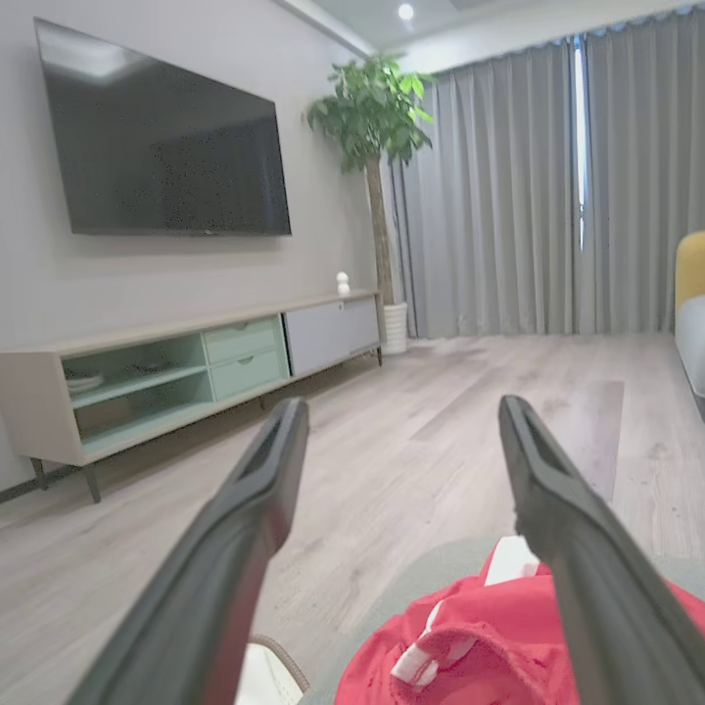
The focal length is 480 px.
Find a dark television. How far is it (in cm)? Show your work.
Pixel: (165, 147)
Opposite edges: (163, 233), (164, 61)
Size in the image = sqrt((164 - 163)^2 + (233 - 61)^2) = 172 px
Physical size: about 73.4 cm
Depth = focal length * physical size / size in the image = 480 * 73.4 / 172 = 204.8 cm
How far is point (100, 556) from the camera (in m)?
1.223
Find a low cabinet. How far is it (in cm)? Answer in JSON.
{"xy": [165, 372], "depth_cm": 183.0}
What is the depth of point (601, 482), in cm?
133.7
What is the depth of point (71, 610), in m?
1.021
